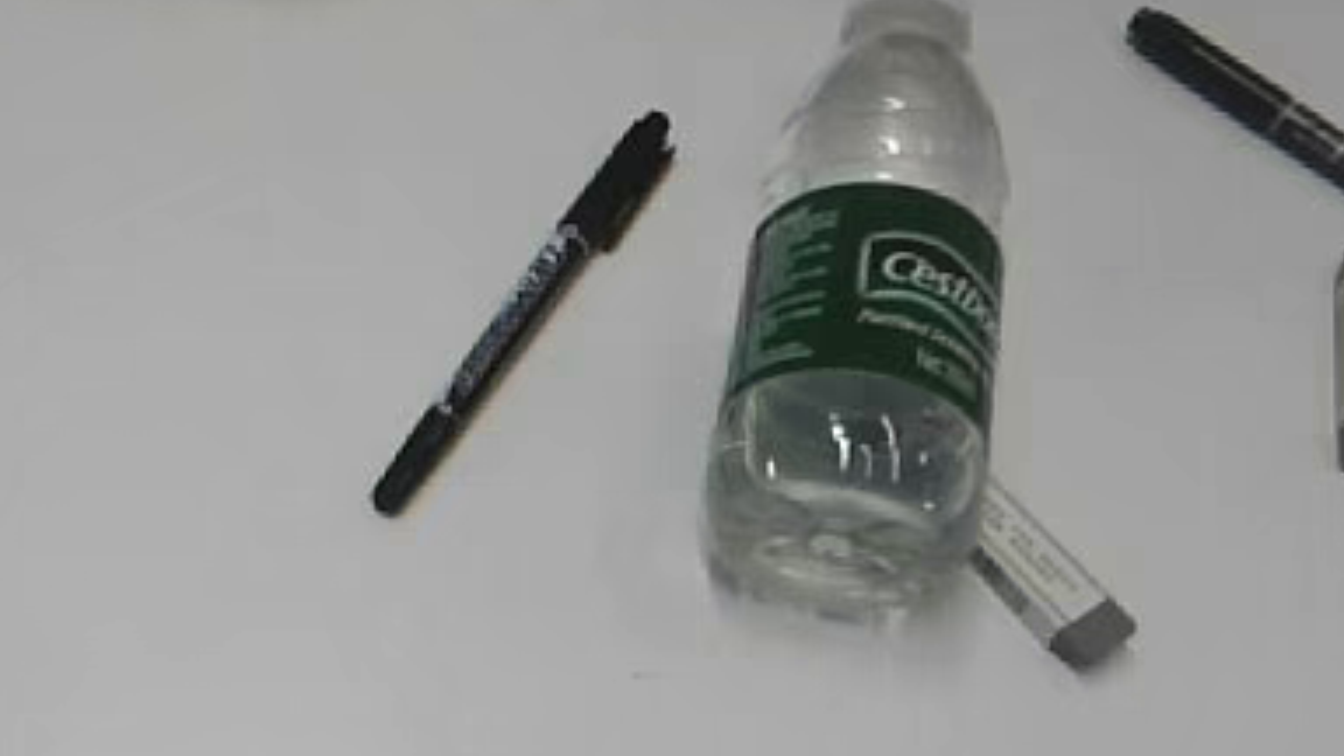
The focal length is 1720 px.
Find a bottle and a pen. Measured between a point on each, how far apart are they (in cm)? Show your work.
Bottle: pixel (859, 404), depth ≈ 35.9 cm
Pen: pixel (600, 218), depth ≈ 44.2 cm
Offset across the image ≈ 7.4 cm
Depth offset = 44.2 - 35.9 = 8.3 cm
Distance = √(offset across the image² + depth offset²) = √(7.4² + 8.3²) = 11.1 cm
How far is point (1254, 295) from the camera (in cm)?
44.6
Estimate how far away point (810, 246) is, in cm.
38.3
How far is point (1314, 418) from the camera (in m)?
0.427
